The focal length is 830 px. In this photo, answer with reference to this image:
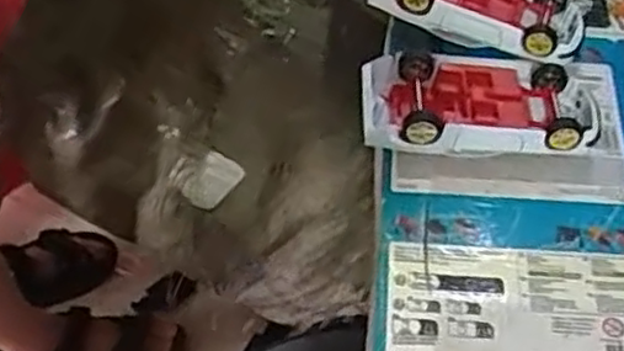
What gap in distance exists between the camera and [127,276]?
120.2 cm

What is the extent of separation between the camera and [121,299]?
119.8cm

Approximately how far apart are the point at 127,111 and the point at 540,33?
0.60 m

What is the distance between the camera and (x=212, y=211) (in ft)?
3.39

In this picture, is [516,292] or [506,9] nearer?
[516,292]

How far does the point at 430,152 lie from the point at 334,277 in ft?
1.86

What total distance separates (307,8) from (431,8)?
15.52 inches

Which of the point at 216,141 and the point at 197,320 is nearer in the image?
the point at 216,141

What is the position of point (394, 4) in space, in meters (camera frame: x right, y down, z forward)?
(0.050, -0.102, 0.496)

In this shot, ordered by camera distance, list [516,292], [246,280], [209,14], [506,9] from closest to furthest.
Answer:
[516,292] < [506,9] < [209,14] < [246,280]

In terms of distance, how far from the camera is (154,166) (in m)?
1.02

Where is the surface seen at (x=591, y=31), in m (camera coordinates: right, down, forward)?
(0.181, -0.094, 0.524)

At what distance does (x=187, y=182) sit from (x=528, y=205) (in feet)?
2.07

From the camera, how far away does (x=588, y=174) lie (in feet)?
1.46

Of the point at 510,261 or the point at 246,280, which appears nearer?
the point at 510,261

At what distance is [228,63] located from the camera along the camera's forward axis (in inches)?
33.14

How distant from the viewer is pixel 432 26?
504 mm

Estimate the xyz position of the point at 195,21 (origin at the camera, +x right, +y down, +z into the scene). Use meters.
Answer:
(-0.110, -0.147, 0.813)

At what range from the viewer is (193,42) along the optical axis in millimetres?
843

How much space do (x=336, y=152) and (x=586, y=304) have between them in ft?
1.65

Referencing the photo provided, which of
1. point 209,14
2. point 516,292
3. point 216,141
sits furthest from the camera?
point 216,141

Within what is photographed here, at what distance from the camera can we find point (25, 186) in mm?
1081

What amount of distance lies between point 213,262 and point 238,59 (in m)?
0.35
